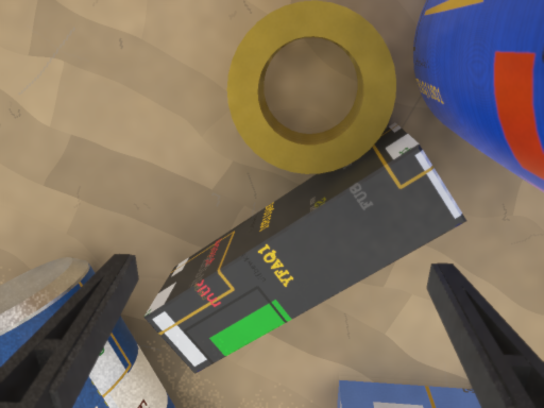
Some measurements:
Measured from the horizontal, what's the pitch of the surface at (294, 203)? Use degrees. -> ~90°.
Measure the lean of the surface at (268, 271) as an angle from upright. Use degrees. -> ~90°.
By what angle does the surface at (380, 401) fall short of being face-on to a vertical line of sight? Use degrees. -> ~90°.
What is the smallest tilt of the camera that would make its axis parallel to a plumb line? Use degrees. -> ~20°.
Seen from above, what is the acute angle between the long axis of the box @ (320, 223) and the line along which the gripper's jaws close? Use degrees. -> ~37°.
